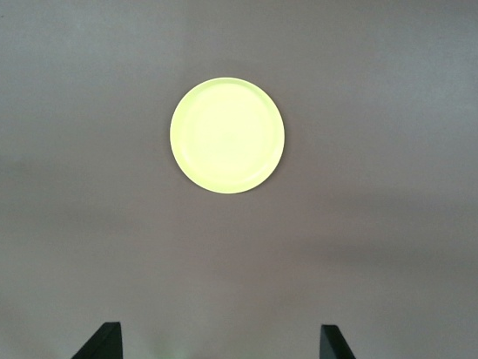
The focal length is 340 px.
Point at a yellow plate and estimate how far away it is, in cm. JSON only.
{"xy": [228, 135], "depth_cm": 56.1}
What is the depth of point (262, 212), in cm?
60.6
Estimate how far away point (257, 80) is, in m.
0.54
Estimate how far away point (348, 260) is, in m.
0.63
